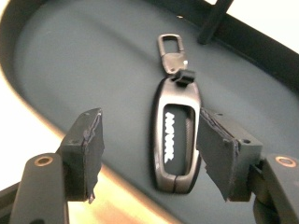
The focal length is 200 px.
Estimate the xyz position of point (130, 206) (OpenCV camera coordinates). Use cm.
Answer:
(-1.5, 7.2, 15.2)

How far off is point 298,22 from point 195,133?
0.164m

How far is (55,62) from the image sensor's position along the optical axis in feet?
0.582

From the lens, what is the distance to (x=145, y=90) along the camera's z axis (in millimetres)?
178

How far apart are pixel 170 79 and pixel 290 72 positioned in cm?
10.4

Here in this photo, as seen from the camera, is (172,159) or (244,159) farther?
(172,159)

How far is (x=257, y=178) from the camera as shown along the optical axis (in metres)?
0.070

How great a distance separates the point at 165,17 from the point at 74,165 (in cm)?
17.8

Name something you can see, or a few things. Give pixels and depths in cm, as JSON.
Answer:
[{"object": "black oval tray", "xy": [76, 60], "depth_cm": 18.0}, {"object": "dark metal key fob", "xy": [176, 140], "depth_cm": 15.6}]

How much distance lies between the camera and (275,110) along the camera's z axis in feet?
0.599

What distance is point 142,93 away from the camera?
0.177 m

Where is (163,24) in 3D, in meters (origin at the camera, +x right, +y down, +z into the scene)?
(0.013, -0.085, 0.198)

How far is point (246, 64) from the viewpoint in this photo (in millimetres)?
193

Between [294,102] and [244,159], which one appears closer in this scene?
[244,159]

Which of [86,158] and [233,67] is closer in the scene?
[86,158]

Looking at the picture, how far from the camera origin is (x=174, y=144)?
15.6 cm

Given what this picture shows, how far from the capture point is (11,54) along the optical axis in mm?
169

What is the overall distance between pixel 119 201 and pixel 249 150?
0.373ft
